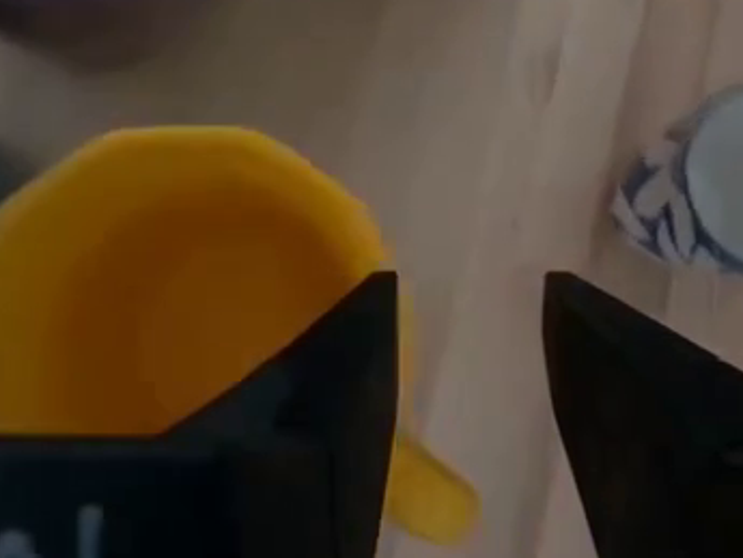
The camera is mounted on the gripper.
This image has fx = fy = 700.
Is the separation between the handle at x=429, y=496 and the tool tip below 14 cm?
Yes
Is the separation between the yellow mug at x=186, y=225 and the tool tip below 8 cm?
No
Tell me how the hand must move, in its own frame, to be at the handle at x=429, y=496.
0.8 cm to the left, 6.0 cm down, 2.4 cm forward
